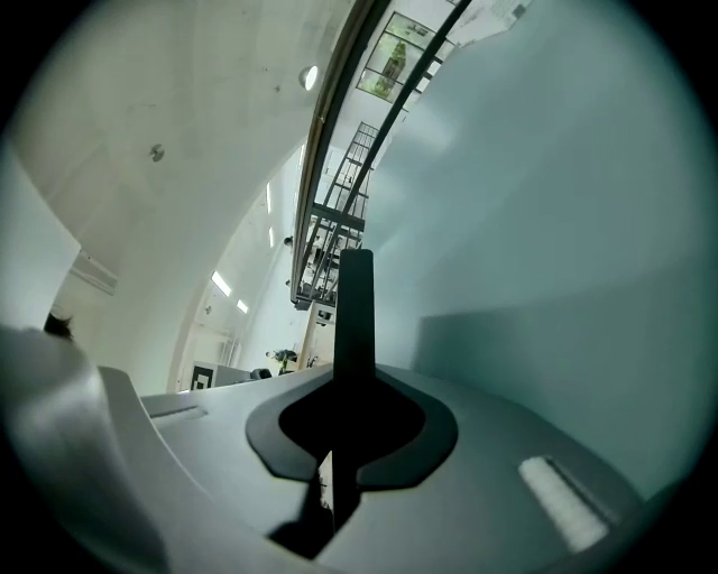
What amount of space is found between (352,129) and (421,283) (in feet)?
20.048

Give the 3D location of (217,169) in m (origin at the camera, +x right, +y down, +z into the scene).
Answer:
(-2.241, -1.715, 1.892)

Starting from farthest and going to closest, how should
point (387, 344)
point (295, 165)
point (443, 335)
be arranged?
point (295, 165), point (387, 344), point (443, 335)

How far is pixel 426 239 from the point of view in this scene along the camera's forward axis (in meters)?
0.149

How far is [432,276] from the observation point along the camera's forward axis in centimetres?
12.9

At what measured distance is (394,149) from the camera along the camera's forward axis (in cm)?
34.7

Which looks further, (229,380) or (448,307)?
(229,380)

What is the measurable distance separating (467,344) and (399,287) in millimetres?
98

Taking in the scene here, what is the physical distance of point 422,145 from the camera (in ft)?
0.674

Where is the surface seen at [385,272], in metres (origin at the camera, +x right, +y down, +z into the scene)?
(0.034, -0.007, 0.219)

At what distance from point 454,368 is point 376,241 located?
236mm

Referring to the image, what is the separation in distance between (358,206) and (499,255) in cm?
332.2

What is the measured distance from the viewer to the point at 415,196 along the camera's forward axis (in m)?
0.191

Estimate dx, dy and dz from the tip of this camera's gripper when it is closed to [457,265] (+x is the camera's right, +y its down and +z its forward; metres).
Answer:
(0.075, -0.062, 0.000)

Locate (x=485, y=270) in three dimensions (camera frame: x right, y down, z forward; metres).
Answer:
(0.072, -0.004, 0.084)

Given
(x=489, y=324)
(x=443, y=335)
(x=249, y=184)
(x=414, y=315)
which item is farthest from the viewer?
(x=249, y=184)

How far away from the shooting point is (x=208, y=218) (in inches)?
69.15

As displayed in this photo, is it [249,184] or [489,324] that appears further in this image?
[249,184]

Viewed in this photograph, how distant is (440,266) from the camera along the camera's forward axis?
12.3 cm

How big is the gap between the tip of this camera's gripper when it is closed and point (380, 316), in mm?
96

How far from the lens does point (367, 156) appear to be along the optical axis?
0.545 metres

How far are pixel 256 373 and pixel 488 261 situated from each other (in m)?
0.257

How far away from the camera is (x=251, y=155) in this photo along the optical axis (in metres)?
2.314

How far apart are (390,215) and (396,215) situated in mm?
22

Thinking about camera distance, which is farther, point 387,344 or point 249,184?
point 249,184

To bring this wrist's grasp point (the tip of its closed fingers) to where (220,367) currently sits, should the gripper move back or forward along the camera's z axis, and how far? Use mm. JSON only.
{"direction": "forward", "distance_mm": 25}

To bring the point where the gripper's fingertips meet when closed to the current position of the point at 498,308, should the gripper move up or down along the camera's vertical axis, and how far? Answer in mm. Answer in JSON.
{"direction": "up", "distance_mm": 38}
